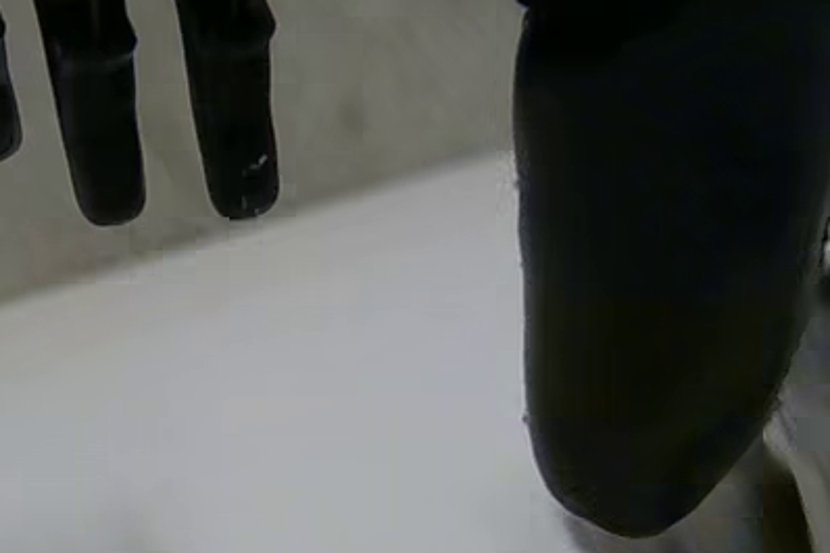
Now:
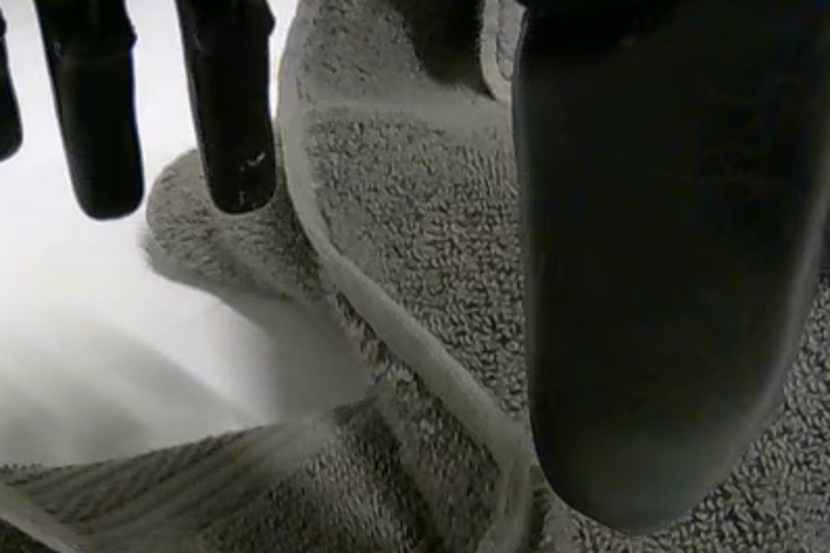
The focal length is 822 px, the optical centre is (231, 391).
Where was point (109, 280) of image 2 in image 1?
out of view
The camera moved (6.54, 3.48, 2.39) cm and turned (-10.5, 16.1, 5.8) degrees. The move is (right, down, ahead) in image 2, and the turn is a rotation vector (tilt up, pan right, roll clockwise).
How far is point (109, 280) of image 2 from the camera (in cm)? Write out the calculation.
Match in image 1: out of view, so can't triangulate
Estimated depth ≈ 27.2 cm
